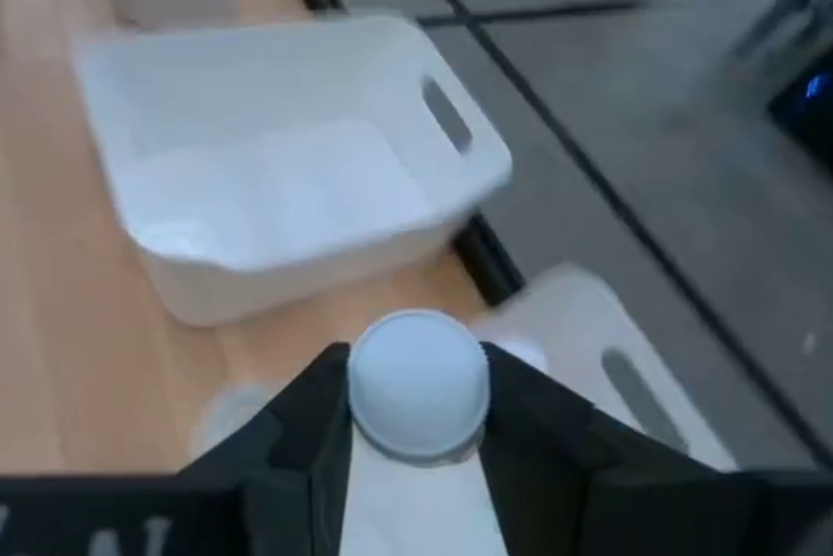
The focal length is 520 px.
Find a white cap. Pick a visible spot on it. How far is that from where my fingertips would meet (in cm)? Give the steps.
Where the fingertips would meet: at (413, 375), depth ≈ 10.9 cm
White cap: at (418, 428), depth ≈ 8.7 cm
Ahead = object depth - fingertip depth = 8.7 - 10.9 = -2.2 cm
Right of the fingertips ≈ -0.1 cm
Down from the fingertips ≈ 0.5 cm
Straight-line distance = √(ahead² + right² + down²) = √((-2.2)² + (-0.1)² + 0.5²) = 2.3 cm
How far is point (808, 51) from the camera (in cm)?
231.4
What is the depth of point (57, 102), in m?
0.328
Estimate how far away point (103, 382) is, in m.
0.247
